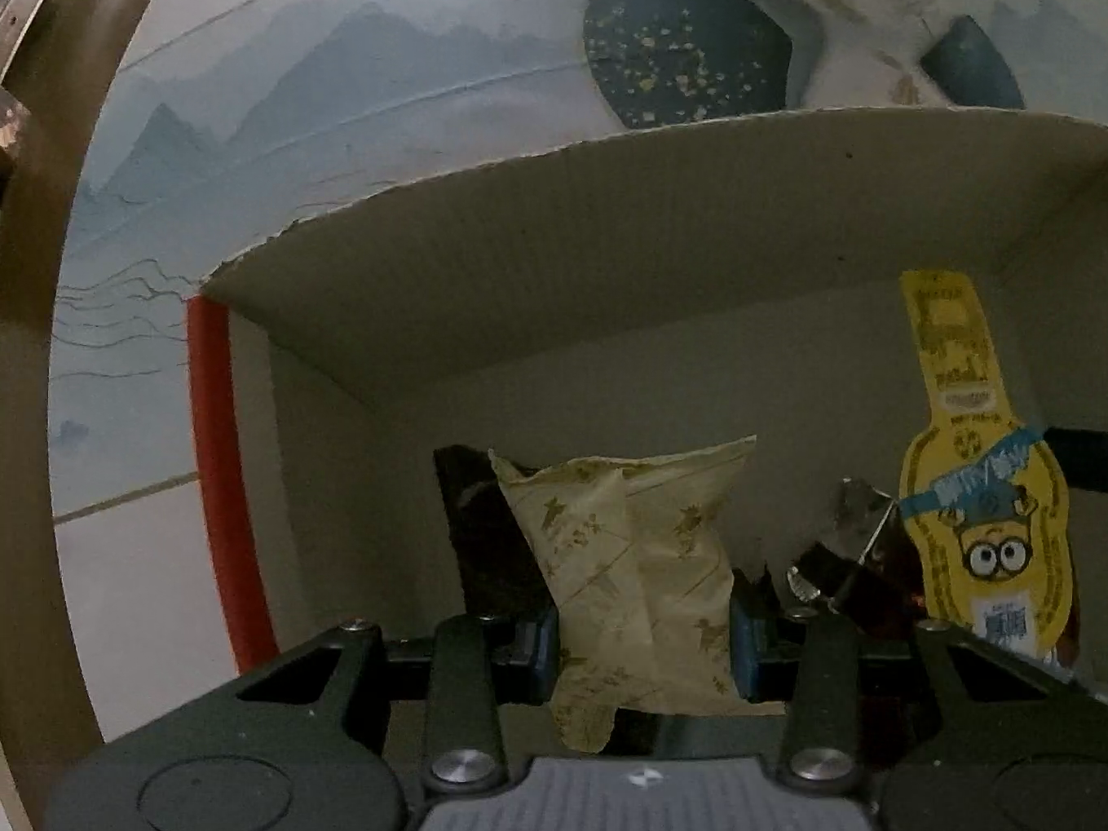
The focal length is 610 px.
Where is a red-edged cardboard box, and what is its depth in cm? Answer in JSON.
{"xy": [733, 238], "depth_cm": 16.8}
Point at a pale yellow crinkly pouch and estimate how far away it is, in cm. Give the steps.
Location: (643, 558)
Endpoints: (623, 458), (640, 709)
Apparent size = sqrt((640 - 623)**2 + (709 - 458)**2) = 252 px
Real size ~ 5.5 cm
Depth = focal length * real size / apparent size = 610 * 5.5 / 252 = 13.3 cm
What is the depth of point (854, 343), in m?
0.22
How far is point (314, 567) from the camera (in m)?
0.13
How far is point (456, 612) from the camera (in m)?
0.20
